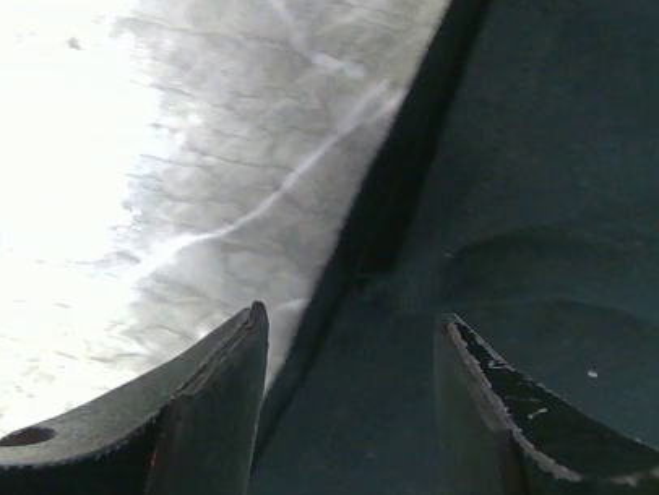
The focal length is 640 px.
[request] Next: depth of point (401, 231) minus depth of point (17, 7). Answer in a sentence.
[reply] Subtracting the depth of point (17, 7) from that of point (401, 231) gives 3.2 centimetres.
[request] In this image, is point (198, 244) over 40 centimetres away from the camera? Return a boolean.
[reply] False
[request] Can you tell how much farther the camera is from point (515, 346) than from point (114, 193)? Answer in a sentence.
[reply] From the camera, point (515, 346) is more distant than point (114, 193) by 3.2 centimetres.
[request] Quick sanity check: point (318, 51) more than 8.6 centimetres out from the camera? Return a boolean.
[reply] True
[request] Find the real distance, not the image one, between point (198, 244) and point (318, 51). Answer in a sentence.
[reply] Measured in 3D, the distance from point (198, 244) to point (318, 51) is 5.9 centimetres.
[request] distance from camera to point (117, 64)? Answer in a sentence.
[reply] Point (117, 64) has a depth from the camera of 15.2 centimetres.
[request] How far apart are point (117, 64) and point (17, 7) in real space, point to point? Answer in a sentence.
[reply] The direct distance between point (117, 64) and point (17, 7) works out to 2.3 centimetres.
